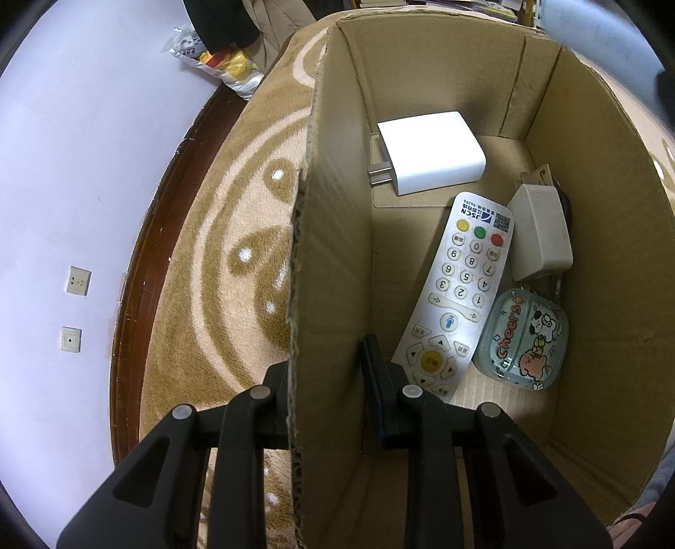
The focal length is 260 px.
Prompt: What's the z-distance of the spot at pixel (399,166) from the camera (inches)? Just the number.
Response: 5.6

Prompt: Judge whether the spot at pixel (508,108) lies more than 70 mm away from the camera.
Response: Yes.

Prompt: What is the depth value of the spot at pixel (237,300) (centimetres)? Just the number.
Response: 19.5

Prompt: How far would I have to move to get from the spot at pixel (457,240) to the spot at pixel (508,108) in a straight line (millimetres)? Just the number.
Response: 113

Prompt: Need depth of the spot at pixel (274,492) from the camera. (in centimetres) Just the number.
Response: 14.4

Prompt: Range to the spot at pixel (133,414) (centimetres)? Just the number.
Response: 71.8

